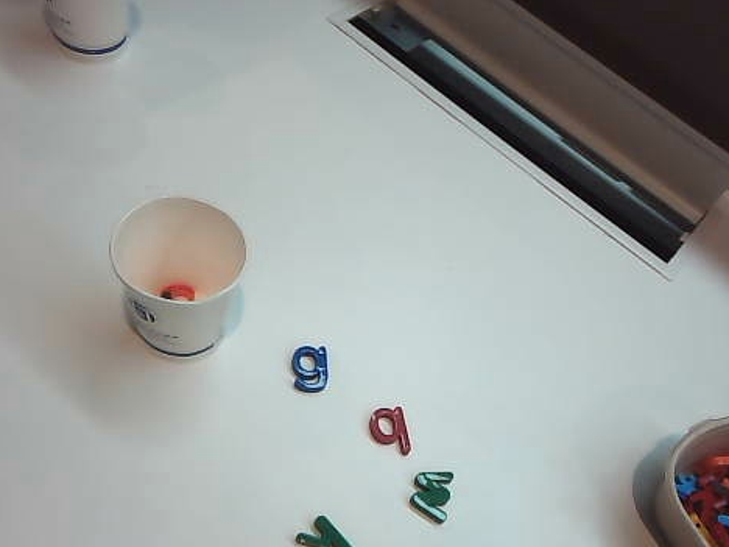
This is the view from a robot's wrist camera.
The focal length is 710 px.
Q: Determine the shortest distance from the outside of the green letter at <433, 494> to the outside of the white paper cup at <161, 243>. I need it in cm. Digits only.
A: 14.1
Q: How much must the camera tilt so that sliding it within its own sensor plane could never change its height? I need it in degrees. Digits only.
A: 38
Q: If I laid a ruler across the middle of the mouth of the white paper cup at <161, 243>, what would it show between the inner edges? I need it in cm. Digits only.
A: 6.7
